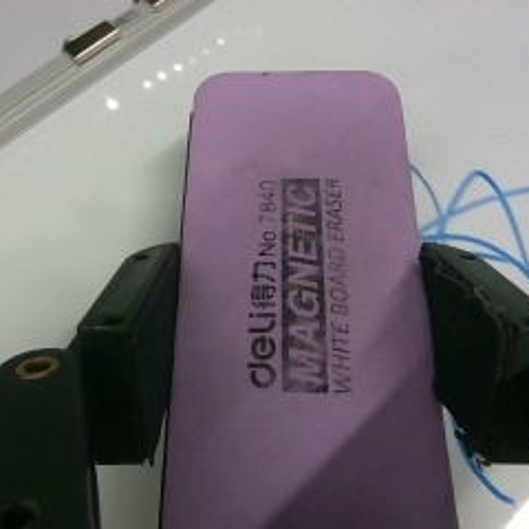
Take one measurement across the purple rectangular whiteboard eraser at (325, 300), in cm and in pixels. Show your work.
Actual size ≈ 4.4 cm
Endpoints: (179, 300), (424, 300)
Size in the image = 424 - 179 = 245 px
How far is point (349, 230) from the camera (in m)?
0.091
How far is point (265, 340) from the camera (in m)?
0.084
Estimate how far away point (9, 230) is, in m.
0.138
